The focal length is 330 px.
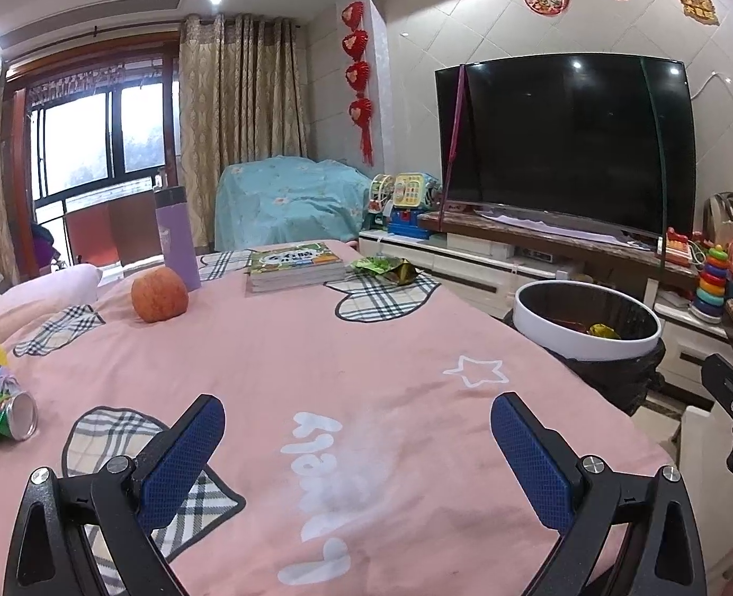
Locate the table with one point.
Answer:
[318, 357]

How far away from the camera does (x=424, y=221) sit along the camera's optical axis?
1.410 m

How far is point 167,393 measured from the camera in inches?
9.76

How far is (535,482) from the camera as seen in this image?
0.071 m

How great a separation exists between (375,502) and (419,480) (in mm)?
30

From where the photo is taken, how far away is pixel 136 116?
2241 mm

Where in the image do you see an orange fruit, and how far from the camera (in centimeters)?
(160, 294), 38.8 centimeters

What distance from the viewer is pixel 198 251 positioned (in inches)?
79.01

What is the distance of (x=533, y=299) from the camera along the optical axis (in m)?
0.379

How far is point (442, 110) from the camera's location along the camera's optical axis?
1.275 metres

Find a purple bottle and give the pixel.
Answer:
[177,238]

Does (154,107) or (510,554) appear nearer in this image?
(510,554)

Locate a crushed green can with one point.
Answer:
[2, 415]

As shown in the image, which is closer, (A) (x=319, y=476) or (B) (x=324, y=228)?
(A) (x=319, y=476)

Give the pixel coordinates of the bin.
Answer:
[588, 320]

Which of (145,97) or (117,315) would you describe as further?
(145,97)

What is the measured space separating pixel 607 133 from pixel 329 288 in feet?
3.488

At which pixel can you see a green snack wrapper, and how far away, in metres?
(386,267), 0.491 metres

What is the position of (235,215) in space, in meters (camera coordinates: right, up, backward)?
(-0.779, 0.499, -1.803)

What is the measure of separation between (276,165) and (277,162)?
3.7 centimetres

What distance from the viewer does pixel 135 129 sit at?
89.83 inches

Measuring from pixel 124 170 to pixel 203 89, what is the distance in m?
1.374

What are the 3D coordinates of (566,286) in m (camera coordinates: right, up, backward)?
(0.275, 0.016, -0.389)
